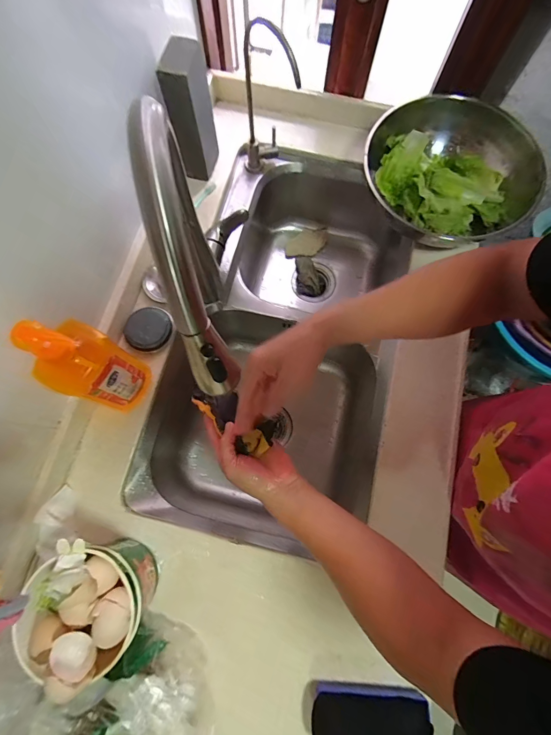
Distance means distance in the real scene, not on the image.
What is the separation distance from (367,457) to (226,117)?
769 mm

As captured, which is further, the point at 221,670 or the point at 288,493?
the point at 221,670

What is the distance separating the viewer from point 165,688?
1.341ft

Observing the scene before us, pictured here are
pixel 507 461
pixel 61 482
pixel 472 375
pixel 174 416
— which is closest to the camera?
pixel 507 461

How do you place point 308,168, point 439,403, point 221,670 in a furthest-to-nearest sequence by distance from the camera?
point 308,168 → point 439,403 → point 221,670

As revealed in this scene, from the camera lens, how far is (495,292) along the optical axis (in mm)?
370

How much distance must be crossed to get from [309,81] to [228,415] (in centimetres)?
180.0

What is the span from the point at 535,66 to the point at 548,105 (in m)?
0.10

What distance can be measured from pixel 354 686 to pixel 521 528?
35.8 centimetres

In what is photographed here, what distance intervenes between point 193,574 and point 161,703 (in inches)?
5.45

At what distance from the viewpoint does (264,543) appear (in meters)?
0.54

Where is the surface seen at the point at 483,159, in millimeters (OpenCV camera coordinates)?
(400, -401, 654)

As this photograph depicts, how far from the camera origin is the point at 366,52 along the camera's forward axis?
677 millimetres

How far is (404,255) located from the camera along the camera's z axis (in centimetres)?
83.3

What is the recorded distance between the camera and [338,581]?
37.3 centimetres

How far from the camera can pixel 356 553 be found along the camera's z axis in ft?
1.23

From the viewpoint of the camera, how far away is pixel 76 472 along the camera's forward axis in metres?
0.54

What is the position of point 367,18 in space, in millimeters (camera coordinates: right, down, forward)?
(170, -642, 626)

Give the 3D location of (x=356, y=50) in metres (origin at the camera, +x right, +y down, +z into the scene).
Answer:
(0.160, -0.622, 0.667)

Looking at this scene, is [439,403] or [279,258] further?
[279,258]

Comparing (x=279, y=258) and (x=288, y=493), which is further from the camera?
(x=279, y=258)

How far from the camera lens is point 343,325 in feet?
1.27

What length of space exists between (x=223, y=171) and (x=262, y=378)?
519 mm
